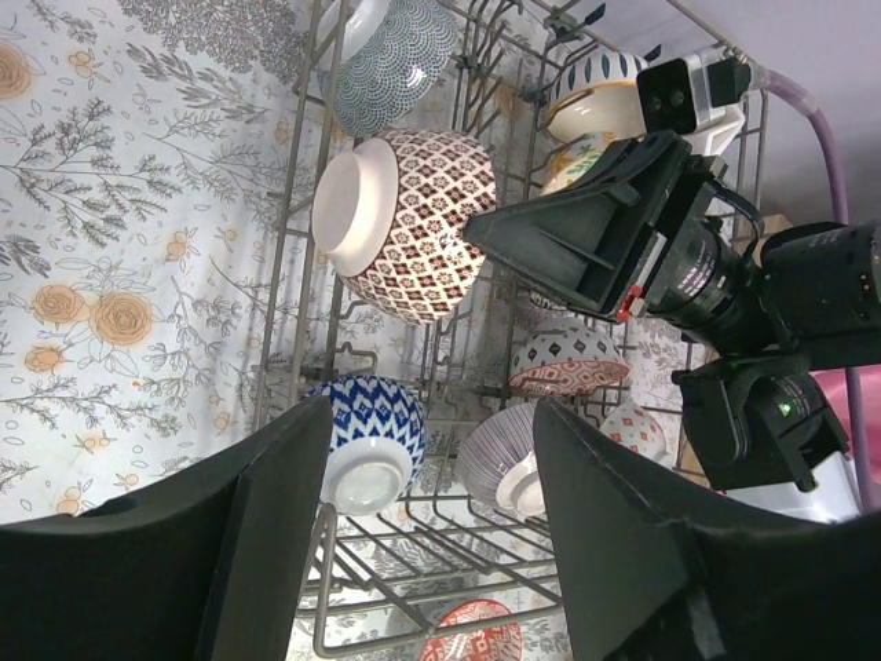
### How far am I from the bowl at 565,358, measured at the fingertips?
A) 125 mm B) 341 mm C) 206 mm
B

